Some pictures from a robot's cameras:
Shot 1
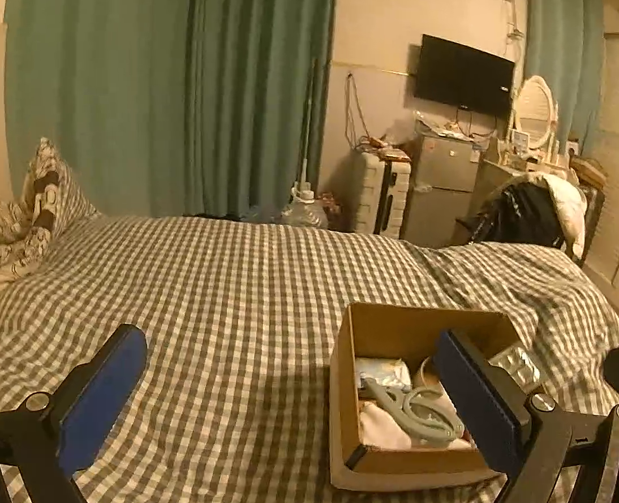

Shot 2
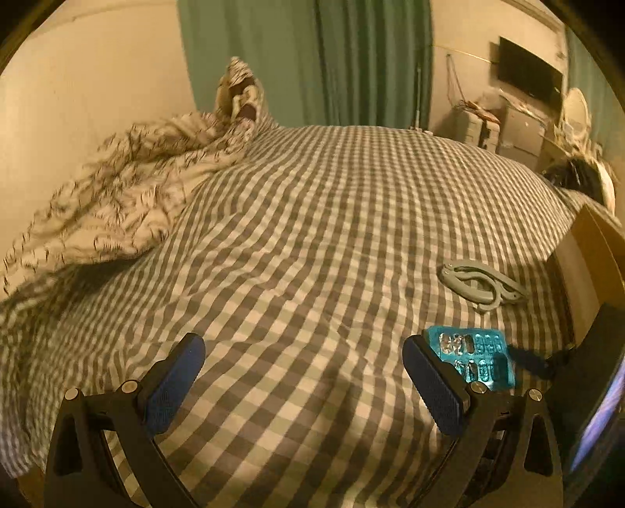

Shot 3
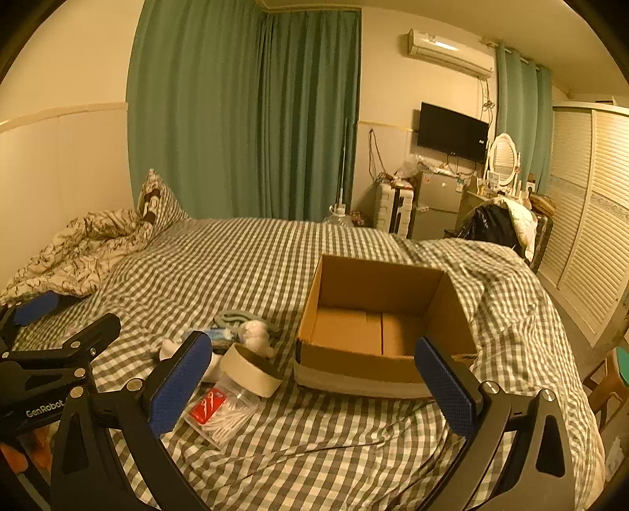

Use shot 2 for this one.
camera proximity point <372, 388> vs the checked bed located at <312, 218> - point <372, 388>
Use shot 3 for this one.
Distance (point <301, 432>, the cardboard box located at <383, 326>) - 0.23m
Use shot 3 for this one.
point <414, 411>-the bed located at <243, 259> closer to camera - point <414, 411>
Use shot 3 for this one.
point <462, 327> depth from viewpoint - 0.28m
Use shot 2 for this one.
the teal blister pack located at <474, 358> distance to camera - 0.17m
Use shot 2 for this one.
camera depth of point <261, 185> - 0.29m
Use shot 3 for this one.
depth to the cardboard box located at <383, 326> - 0.40m
